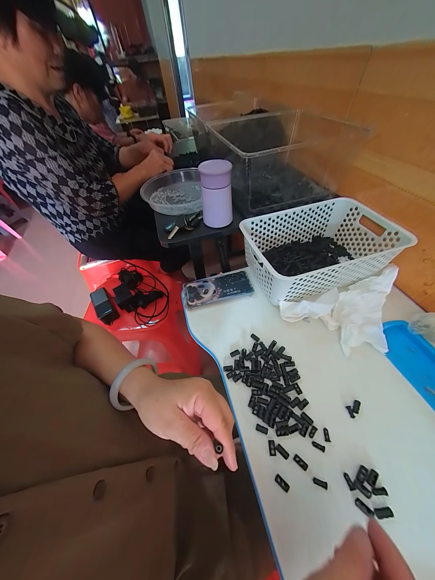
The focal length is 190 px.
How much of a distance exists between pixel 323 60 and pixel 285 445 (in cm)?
96.9

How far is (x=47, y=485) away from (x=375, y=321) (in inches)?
20.73

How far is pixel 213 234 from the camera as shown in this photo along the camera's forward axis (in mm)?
476

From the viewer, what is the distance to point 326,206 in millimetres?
506

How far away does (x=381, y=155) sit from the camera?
1.399 feet

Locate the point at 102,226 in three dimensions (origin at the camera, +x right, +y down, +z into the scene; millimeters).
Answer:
(-457, -251, 740)

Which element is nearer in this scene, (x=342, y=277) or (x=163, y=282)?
(x=342, y=277)

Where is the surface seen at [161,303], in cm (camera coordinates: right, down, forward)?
(-20.1, 5.0, 67.6)

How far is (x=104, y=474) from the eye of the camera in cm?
18.6

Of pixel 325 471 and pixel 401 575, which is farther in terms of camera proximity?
pixel 325 471

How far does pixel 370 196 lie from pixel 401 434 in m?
0.563

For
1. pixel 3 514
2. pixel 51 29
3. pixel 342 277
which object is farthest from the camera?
pixel 51 29

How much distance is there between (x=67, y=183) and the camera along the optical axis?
0.530 metres

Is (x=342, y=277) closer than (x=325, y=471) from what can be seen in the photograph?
No

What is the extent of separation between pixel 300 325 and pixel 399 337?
19.6 centimetres

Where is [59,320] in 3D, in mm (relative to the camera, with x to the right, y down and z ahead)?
(-231, 45, 271)

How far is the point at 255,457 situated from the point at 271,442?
0.031 m

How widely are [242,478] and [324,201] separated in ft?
2.082

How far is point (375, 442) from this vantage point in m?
0.273

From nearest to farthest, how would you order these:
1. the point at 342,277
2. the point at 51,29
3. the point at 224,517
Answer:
the point at 224,517
the point at 342,277
the point at 51,29

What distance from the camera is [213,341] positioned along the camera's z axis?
0.390 metres

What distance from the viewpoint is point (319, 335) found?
0.379 m

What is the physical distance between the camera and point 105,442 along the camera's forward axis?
0.650ft
